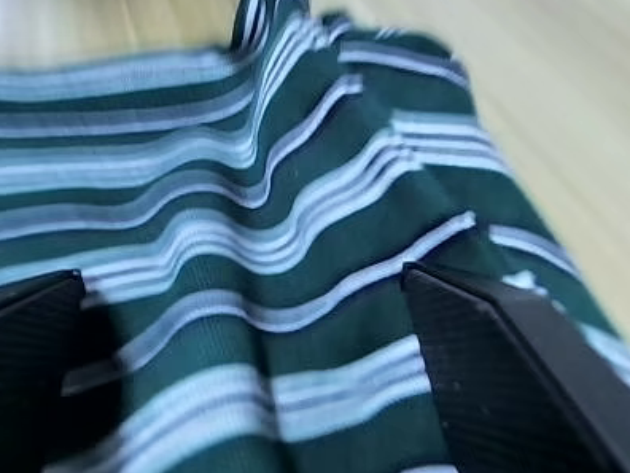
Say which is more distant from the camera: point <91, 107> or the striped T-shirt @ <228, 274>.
point <91, 107>

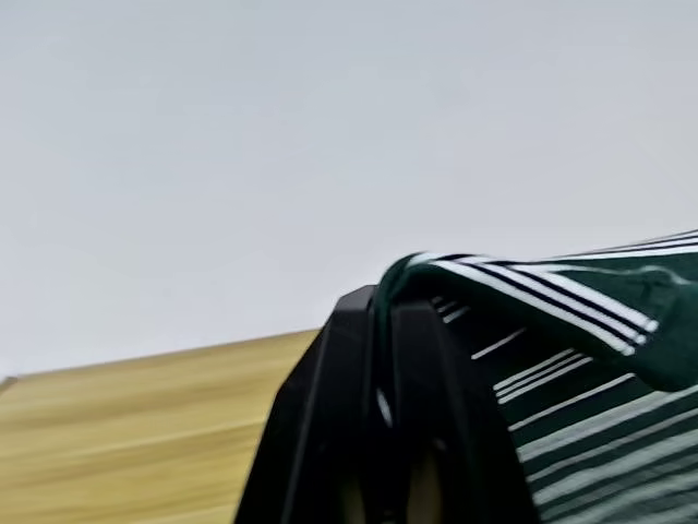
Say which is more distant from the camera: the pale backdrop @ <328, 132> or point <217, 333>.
point <217, 333>

